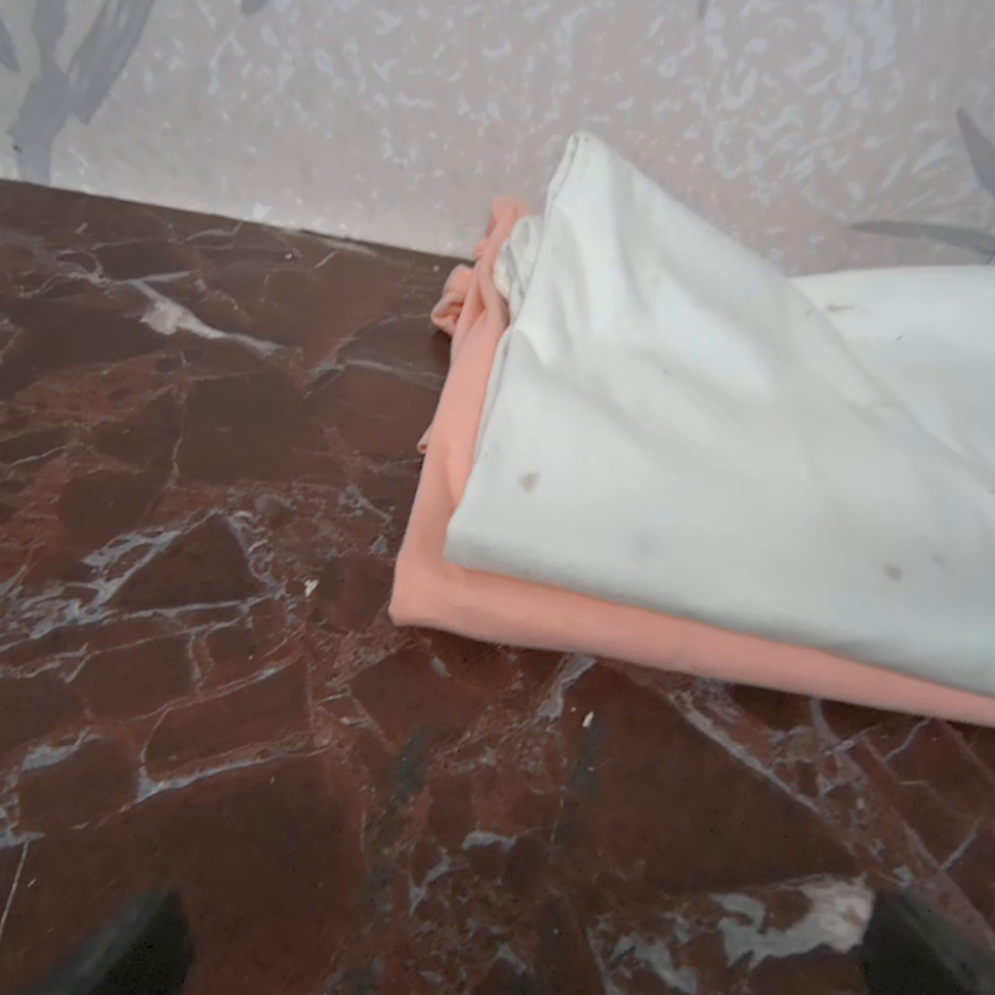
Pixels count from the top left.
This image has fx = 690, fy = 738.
Q1. If you reflected this image in a mirror held along its side edge, would the reflection show the white tee at (835,460) to the left or right of the peach tee at (622,629)?
A1. Left.

Q2. Which side of the peach tee at (622,629), right or left, should a spoon go if it must sit between the peach tee at (622,629) and the white tee at (835,460) in the picture?
A2. Right.

Q3. With y growing downward, would a filter keeping objects whose y is greater than the y of the white tee at (835,460) keep the peach tee at (622,629)?
A3. Yes.

